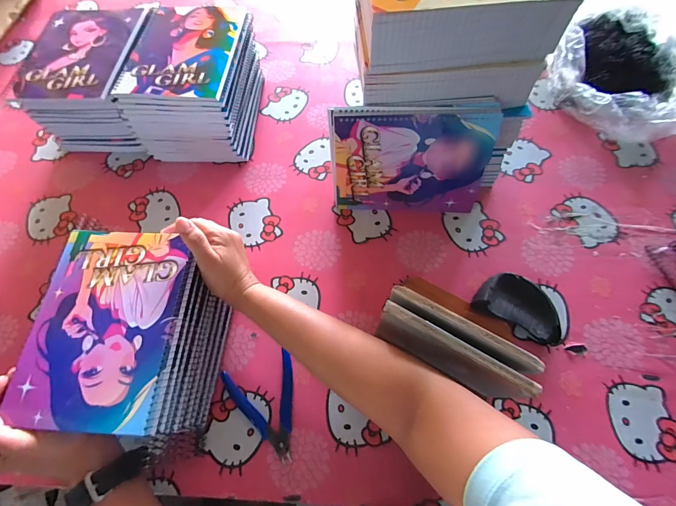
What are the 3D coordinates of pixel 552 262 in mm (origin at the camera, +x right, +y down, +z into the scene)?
(294, 13, 456)

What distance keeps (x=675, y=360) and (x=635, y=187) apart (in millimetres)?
253

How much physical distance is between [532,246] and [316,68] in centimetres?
49.4

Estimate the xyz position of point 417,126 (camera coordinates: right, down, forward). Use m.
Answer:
(0.096, -0.152, 0.400)

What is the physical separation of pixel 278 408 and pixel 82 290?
24.8 centimetres

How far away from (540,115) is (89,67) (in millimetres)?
707

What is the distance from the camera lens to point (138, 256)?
0.364m

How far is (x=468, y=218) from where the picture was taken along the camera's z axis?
0.484 meters

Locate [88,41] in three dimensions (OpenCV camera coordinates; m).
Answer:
(-0.377, -0.320, 0.503)

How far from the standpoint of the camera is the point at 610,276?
44.4 centimetres

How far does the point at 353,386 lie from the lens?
0.316 m

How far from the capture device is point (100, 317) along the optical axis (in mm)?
336

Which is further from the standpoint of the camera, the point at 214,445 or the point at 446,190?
the point at 446,190

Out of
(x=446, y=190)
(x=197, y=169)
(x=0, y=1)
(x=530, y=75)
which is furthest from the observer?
(x=0, y=1)

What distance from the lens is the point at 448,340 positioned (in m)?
0.304

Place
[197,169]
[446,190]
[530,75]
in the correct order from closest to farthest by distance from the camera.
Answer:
[530,75], [446,190], [197,169]

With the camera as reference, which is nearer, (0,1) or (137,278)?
(137,278)

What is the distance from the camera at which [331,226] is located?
48.9cm

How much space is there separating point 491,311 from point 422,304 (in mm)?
141

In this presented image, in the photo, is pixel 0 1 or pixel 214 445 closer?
pixel 214 445

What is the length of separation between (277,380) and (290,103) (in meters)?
0.465

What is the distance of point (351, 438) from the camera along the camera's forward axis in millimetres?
378

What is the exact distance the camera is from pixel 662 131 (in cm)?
50.1
